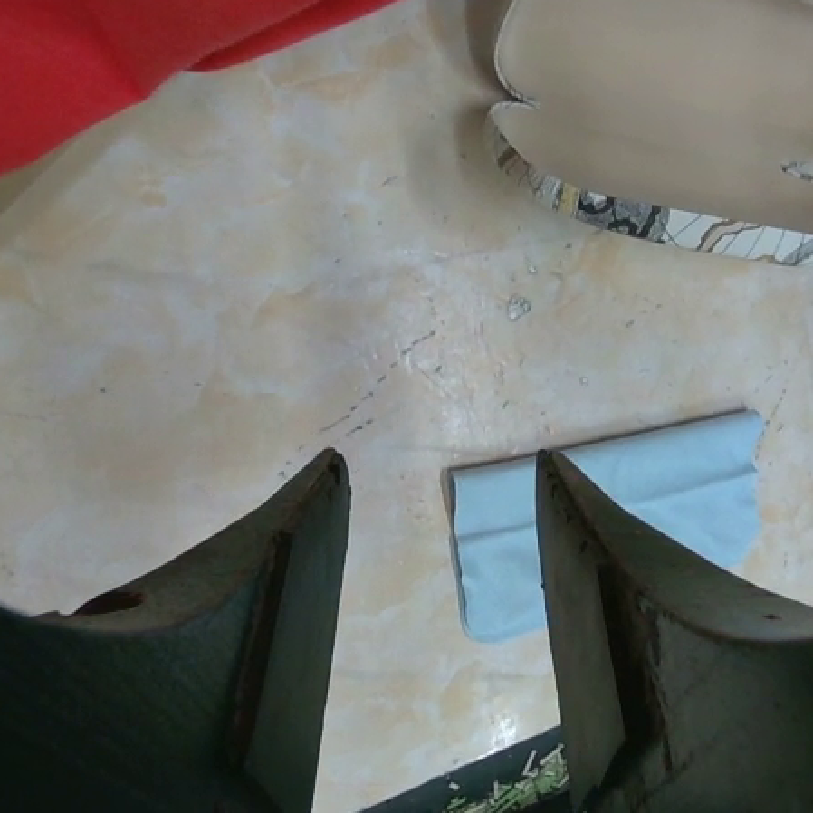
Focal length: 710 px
Along the tool axis, the light-blue cloth at [685, 478] sits beyond the tool tip by 70 millimetres.
Taken left-right from the claw, the light-blue cloth at [685, 478] is located 97 millimetres to the right.
